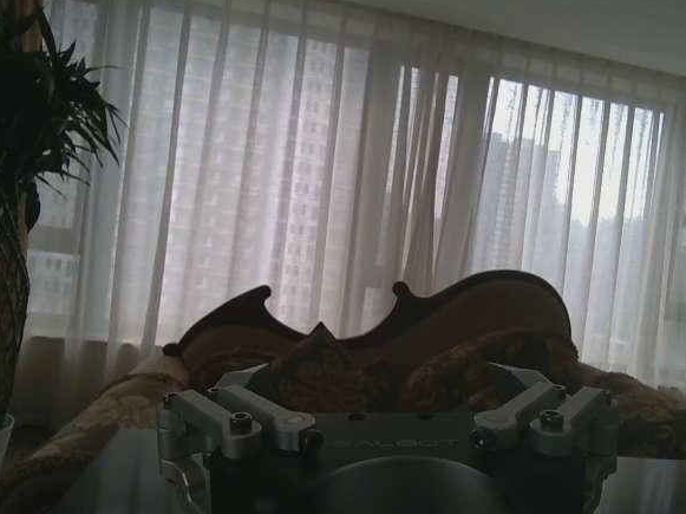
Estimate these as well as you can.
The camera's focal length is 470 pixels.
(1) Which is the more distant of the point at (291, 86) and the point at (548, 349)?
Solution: point at (291, 86)
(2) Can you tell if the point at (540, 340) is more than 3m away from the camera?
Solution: No.
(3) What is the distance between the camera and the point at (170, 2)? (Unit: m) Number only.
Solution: 2.28
